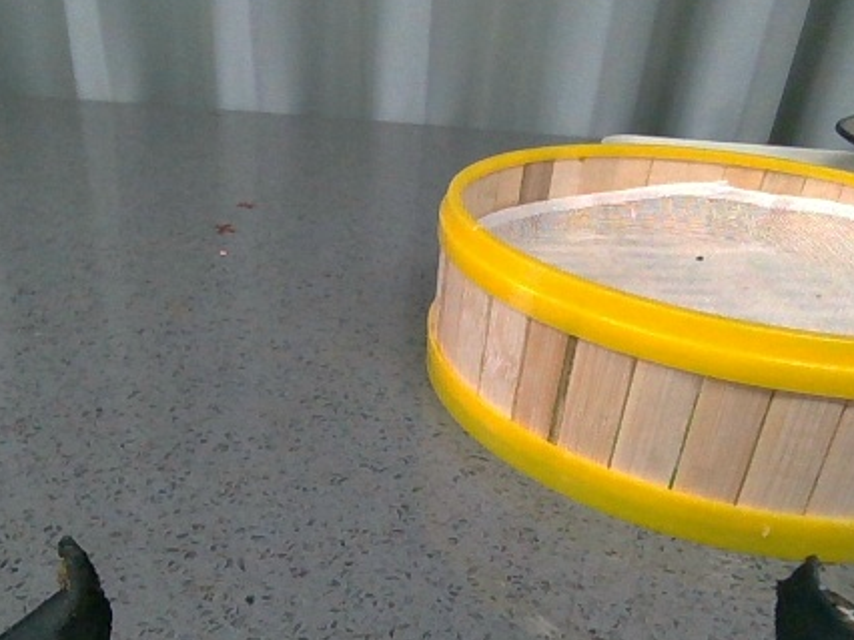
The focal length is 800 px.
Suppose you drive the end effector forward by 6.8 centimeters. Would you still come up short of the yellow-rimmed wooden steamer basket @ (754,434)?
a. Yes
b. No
a
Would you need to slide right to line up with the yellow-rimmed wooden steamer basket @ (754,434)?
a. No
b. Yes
b
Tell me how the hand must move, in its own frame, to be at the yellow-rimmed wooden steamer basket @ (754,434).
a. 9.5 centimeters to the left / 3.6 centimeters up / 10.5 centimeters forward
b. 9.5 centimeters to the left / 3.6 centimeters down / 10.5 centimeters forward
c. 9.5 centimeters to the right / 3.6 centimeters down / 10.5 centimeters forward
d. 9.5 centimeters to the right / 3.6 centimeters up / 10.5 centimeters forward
c
